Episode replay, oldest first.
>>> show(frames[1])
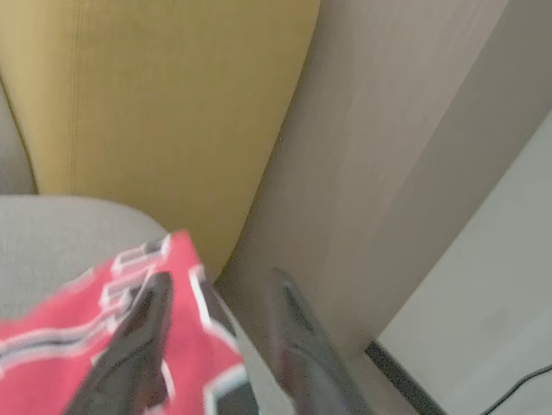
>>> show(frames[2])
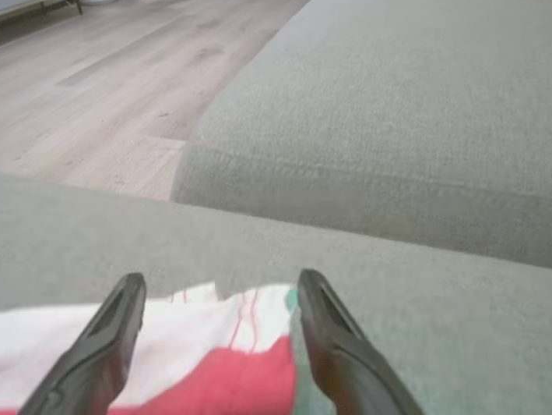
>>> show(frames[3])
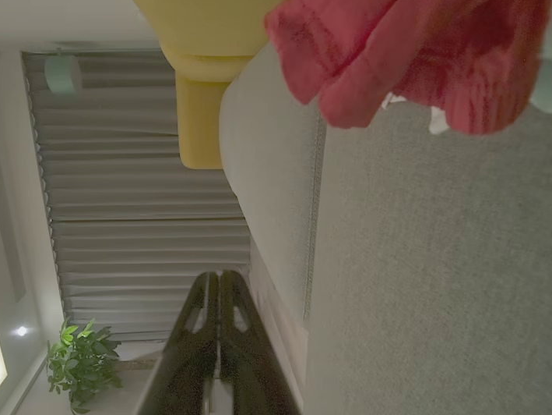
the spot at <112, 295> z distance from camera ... 382.5 cm
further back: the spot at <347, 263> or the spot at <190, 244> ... the spot at <190, 244>
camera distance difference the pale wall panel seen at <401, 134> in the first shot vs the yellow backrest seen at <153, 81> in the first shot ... 6.2 cm
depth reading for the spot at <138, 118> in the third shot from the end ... 41.5 cm
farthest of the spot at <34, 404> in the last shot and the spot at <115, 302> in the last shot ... the spot at <115, 302> in the last shot
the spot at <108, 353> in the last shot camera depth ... 321.3 cm
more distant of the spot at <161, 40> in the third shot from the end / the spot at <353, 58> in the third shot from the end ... the spot at <353, 58> in the third shot from the end
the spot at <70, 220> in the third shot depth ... 360.3 cm
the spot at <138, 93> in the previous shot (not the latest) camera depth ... 136.9 cm
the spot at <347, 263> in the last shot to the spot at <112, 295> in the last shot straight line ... 403.2 cm
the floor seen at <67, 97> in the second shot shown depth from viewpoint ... 134.5 cm
